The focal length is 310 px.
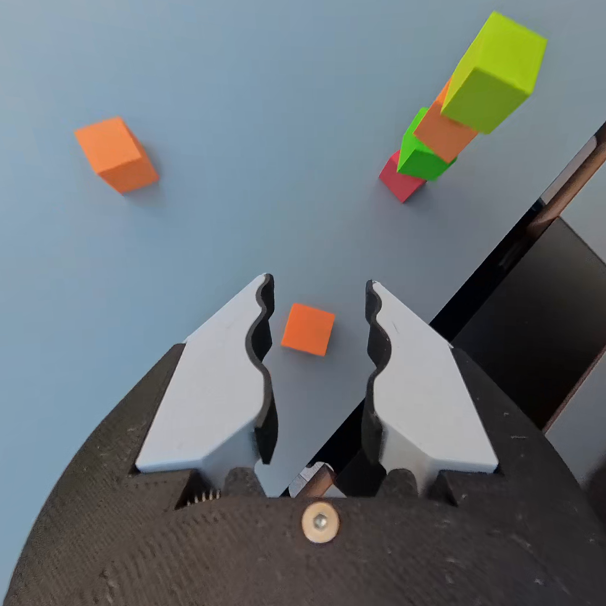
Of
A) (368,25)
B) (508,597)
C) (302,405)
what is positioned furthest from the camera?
(368,25)

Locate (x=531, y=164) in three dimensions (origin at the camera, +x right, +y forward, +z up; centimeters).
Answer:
(17.5, 22.6, 10.5)

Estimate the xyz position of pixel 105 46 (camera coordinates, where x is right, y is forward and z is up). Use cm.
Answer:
(-12.2, 20.9, 16.0)

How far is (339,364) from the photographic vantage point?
19.9 cm

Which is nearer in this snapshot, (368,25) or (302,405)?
(302,405)

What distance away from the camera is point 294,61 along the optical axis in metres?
0.219

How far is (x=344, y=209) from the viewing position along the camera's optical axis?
0.211 metres

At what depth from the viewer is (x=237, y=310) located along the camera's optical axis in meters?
0.110

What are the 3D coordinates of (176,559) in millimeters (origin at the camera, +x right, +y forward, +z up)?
(-19, 46, -38)

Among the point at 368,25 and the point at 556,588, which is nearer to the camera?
the point at 556,588

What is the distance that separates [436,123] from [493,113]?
0.028 metres

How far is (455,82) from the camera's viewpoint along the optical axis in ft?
0.433

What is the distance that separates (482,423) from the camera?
67 millimetres

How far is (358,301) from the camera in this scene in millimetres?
205

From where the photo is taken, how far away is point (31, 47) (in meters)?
0.205

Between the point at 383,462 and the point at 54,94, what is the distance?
0.884 ft

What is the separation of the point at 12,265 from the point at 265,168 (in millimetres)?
158

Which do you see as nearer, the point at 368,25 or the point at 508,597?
the point at 508,597

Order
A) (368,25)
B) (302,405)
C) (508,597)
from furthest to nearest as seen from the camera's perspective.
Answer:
(368,25)
(302,405)
(508,597)

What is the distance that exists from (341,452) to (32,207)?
0.790 feet

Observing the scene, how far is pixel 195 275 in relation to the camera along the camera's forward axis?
0.198 metres

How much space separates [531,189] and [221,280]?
23.7 centimetres

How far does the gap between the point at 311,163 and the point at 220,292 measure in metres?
0.106
